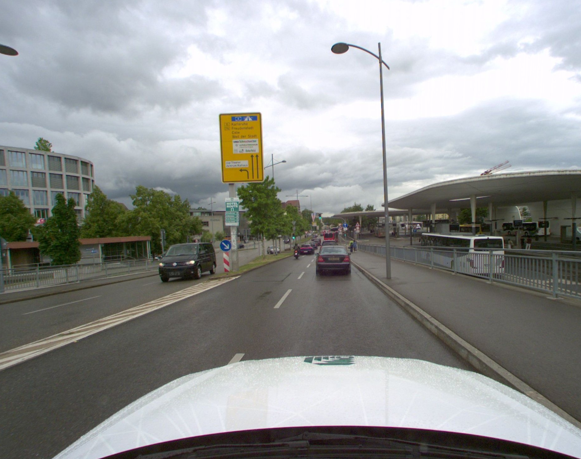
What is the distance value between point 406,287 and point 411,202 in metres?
35.6

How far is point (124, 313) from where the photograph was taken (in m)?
7.70

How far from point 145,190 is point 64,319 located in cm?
4355

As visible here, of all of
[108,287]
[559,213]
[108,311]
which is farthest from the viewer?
[559,213]

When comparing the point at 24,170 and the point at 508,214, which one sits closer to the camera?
the point at 24,170

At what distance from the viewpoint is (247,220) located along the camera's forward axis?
2697 cm

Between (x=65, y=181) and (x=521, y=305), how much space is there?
84809 mm

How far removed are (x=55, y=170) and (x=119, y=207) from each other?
97.7 feet

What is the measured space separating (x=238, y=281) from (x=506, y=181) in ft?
73.7

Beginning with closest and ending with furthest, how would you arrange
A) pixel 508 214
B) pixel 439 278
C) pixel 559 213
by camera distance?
pixel 439 278, pixel 559 213, pixel 508 214

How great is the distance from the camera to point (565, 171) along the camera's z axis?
20.5 meters

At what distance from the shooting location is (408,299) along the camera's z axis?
6.68 meters

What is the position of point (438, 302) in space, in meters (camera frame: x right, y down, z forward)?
(3.19, 1.55, 6.17)

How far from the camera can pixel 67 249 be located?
19.2 meters

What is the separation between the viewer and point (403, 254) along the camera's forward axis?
1828 centimetres

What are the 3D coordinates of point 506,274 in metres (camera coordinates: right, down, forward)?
(5.73, 1.17, 7.42)

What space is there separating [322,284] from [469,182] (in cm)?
1975

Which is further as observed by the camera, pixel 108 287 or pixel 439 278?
pixel 108 287

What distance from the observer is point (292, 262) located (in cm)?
2461

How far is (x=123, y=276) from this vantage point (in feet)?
73.2

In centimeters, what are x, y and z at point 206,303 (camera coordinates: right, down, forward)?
(-213, 191, 816)

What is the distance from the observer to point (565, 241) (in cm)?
4046

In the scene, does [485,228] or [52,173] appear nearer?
[485,228]
